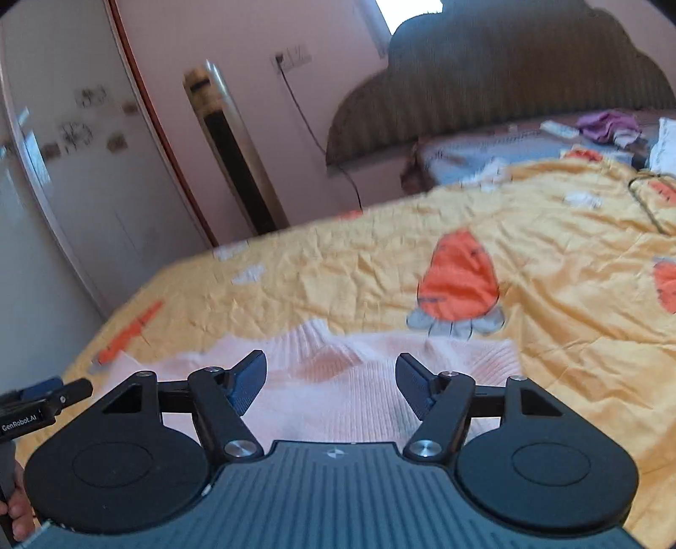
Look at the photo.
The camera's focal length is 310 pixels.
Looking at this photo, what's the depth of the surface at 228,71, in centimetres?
114.1 centimetres
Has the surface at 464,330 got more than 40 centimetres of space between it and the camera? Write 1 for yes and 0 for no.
0
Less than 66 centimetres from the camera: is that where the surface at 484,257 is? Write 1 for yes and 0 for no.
1
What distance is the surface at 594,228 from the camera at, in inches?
11.8 inches
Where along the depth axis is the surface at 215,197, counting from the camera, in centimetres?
150.3 centimetres
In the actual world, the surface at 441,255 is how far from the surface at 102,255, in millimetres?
1151 millimetres
